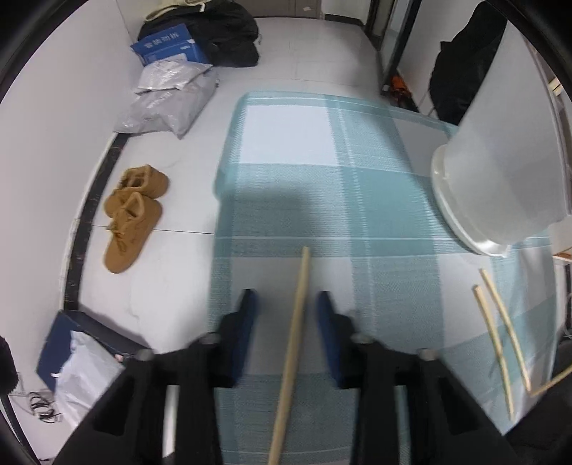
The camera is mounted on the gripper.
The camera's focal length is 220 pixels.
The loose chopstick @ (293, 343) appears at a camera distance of five inches.
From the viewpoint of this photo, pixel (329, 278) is five inches away.
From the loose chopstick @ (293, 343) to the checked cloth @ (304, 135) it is six inches.
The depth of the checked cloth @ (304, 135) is six inches.
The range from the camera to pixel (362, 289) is five inches.
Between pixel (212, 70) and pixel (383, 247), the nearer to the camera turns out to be pixel (383, 247).
